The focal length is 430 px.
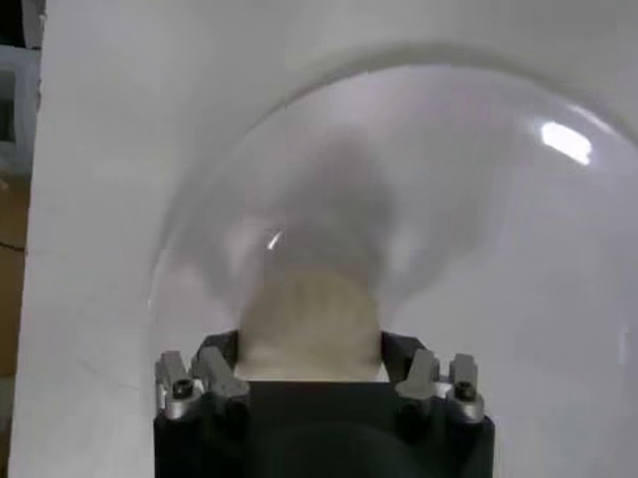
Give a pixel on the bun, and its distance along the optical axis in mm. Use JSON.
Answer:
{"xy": [309, 318], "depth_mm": 223}

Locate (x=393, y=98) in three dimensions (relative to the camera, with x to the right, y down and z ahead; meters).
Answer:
(0.040, -0.078, 0.238)

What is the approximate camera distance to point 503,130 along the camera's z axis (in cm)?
24.7

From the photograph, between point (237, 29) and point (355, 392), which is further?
point (237, 29)

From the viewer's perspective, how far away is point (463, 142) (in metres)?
0.249

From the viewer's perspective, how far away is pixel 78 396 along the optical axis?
9.86 inches

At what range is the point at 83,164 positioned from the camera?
0.246 metres

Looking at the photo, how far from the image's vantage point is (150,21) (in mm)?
245

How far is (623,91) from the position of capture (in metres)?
0.267

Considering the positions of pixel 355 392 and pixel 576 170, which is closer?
pixel 355 392

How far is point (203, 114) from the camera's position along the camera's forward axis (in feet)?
0.820

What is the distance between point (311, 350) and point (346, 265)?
0.059 metres

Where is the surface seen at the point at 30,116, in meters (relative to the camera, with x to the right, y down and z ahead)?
(-0.520, -0.221, 0.726)

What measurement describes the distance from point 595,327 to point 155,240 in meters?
0.273

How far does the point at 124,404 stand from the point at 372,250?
0.179 m

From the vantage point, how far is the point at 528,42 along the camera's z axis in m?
0.261

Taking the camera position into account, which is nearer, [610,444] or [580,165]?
[580,165]

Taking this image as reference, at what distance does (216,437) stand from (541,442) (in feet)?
0.757
